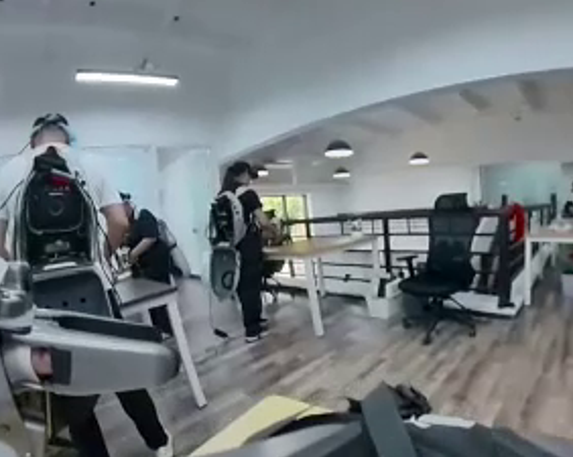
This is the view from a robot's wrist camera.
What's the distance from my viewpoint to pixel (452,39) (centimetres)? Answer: 243.9
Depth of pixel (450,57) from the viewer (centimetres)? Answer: 247.2
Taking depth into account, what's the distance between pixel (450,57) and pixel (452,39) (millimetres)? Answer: 190
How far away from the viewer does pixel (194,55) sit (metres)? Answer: 4.735
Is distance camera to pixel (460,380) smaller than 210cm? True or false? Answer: true
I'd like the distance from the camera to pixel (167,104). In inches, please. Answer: 198.7
